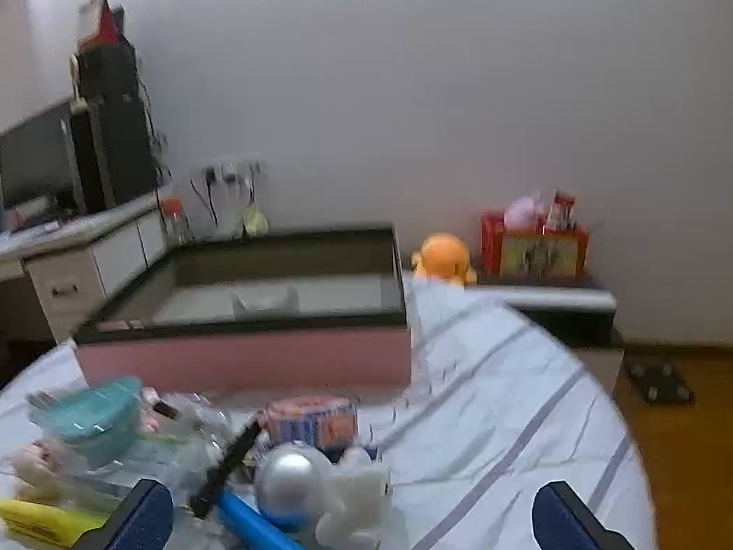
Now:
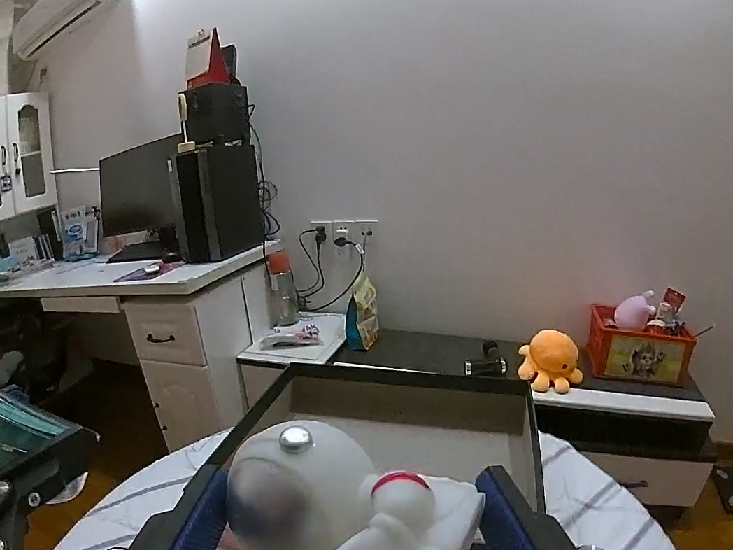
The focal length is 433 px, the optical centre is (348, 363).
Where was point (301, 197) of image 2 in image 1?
[191, 145]
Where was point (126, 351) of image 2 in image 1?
[36, 320]
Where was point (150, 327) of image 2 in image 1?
[53, 281]
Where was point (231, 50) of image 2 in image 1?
[119, 12]
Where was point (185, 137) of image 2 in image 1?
[78, 97]
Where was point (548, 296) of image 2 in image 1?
[436, 210]
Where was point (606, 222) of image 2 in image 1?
[488, 136]
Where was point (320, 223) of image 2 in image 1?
[210, 165]
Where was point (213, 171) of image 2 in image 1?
[106, 127]
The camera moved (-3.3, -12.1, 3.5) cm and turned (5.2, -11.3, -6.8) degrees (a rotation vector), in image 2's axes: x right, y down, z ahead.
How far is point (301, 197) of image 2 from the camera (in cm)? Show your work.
In image 1: (191, 145)
Lens distortion: too large to triangulate
Estimated depth ≈ 143.6 cm
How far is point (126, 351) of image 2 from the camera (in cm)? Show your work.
In image 1: (36, 320)
Lens distortion: too large to triangulate
Estimated depth ≈ 220.3 cm
